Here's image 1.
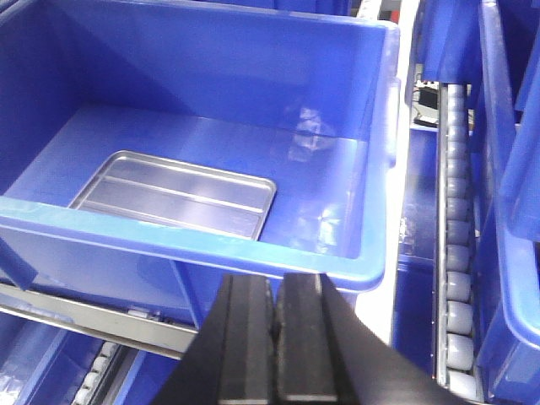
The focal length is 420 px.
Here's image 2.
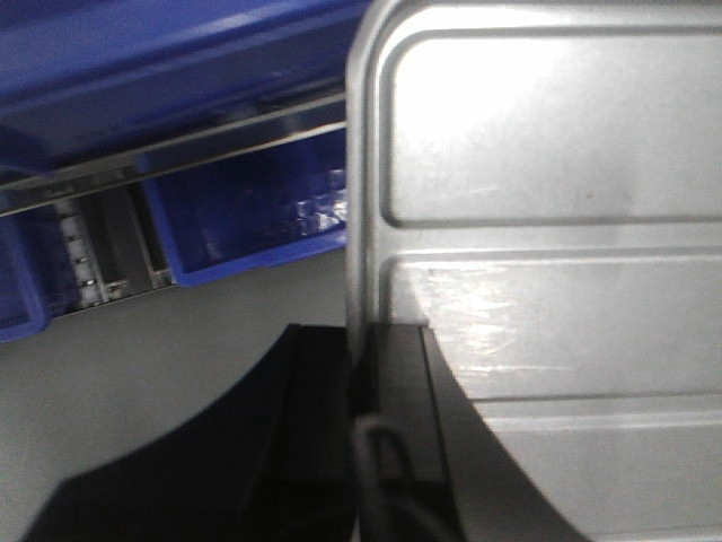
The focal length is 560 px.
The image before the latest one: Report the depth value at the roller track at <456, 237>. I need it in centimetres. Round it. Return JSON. {"value_cm": 48}
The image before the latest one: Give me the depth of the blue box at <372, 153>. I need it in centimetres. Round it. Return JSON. {"value_cm": 34}
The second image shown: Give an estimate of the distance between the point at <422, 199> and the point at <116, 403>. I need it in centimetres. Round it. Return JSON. {"value_cm": 106}
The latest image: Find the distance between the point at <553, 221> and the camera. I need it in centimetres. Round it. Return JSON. {"value_cm": 12}
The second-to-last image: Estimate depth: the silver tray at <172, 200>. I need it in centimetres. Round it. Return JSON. {"value_cm": 52}
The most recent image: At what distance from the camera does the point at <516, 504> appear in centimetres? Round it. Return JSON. {"value_cm": 6}
